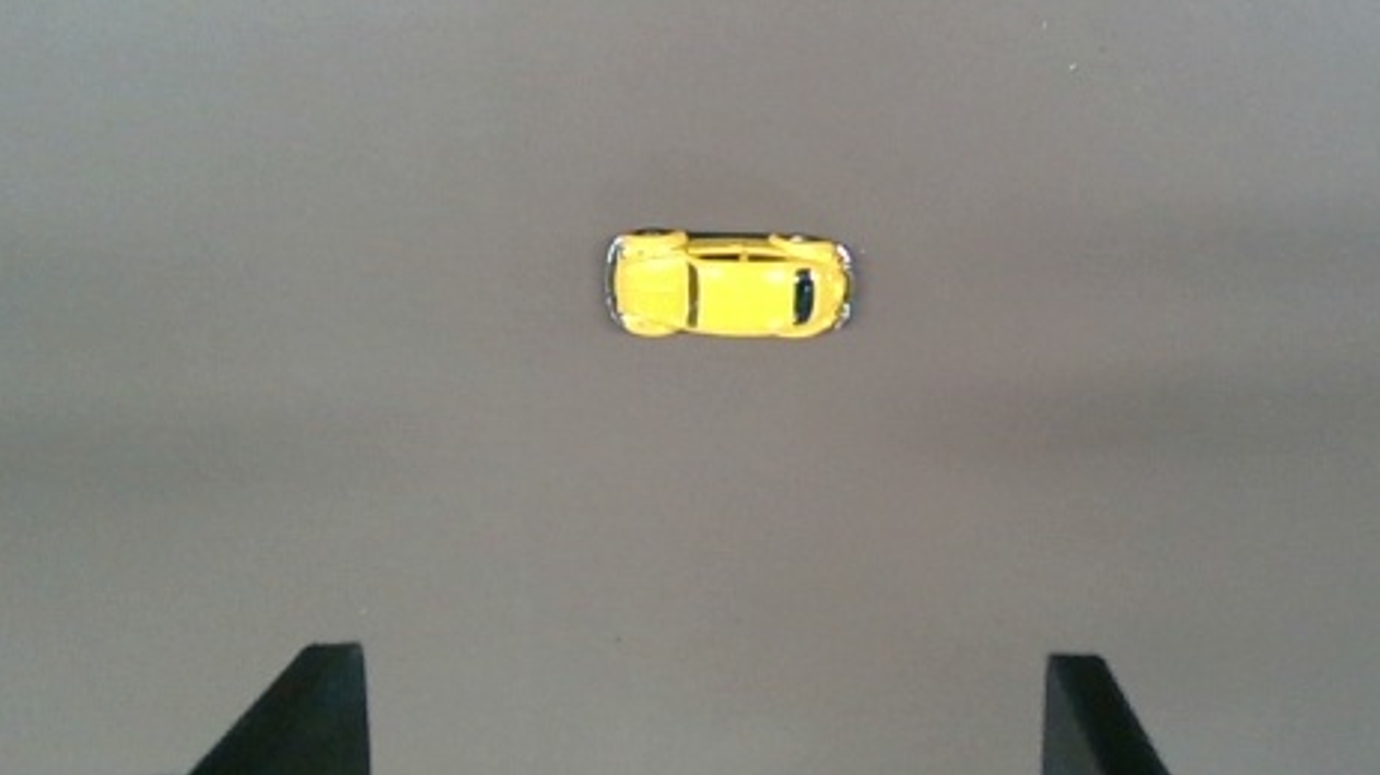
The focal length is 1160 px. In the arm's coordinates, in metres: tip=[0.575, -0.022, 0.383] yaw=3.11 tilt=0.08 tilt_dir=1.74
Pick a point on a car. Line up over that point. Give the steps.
Car: pixel (728, 287)
Going straight down, the gripper lands at: (747, 230)
Error right in the picture ≈ -0.008 m
Error up in the picture ≈ -0.020 m
Picture right, in the arm's axes = (cos(yaw), sin(yaw)) = (cos(3.11), sin(3.11)) = (-1.000, 0.032)
Picture up, in the arm's axes = (-sin(yaw), cos(yaw)) = (-0.032, -1.000)
Move = error right · picture right + error up · picture up = -0.008 · (-1.000, 0.032) + (-0.020) · (-0.032, -1.000) = (0.009, 0.020) m
Goal = tip + move = (0.575, -0.022) + (0.009, 0.020) = (0.584, -0.002) m
Distance to move = √(0.009² + 0.020²) = 0.022 m
Lined up before the move (within 0.02 m)? 0.022 ≥ 0.02, so no
